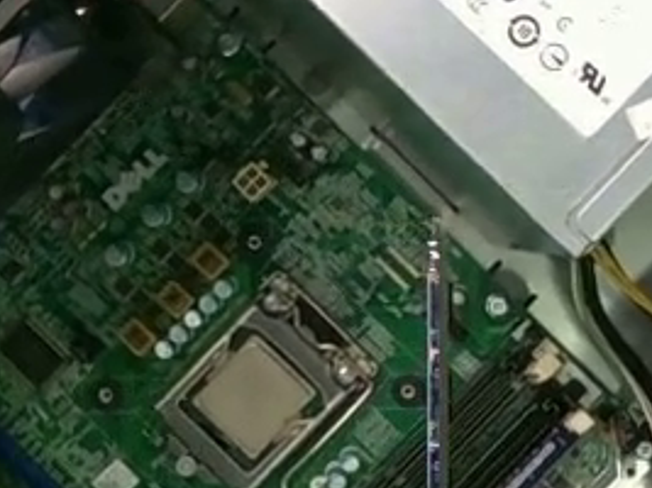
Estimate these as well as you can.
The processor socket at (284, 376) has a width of 6.5 centimeters.
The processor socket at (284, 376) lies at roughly 33.4 centimeters from the camera.
